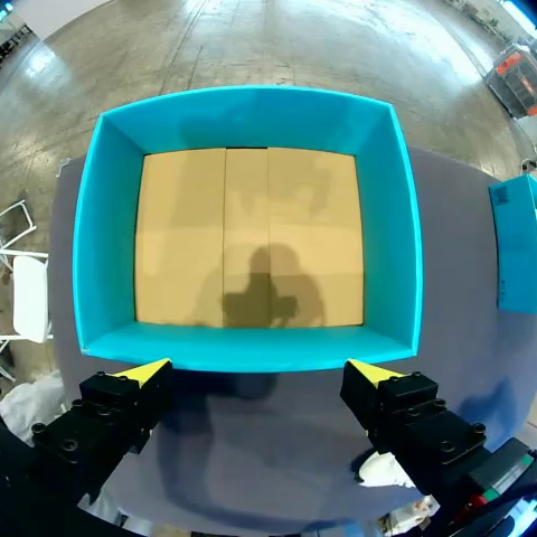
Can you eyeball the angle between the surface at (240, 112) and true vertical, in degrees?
3
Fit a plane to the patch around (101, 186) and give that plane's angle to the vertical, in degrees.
2
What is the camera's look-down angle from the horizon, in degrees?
87
